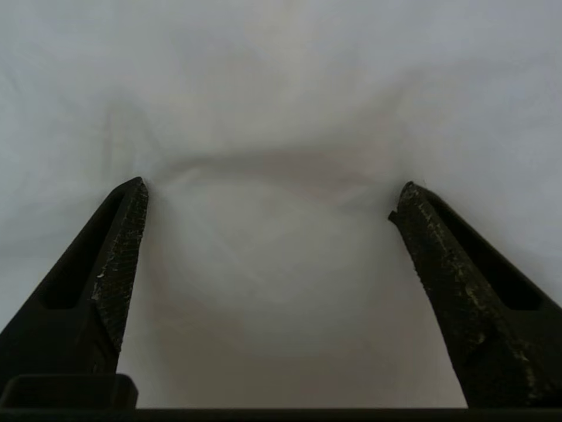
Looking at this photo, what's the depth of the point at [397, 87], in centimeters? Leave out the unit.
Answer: 13
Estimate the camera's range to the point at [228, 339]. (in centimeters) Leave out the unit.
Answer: 13
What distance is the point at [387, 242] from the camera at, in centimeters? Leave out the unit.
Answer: 13
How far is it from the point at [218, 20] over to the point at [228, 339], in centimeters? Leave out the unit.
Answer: 11
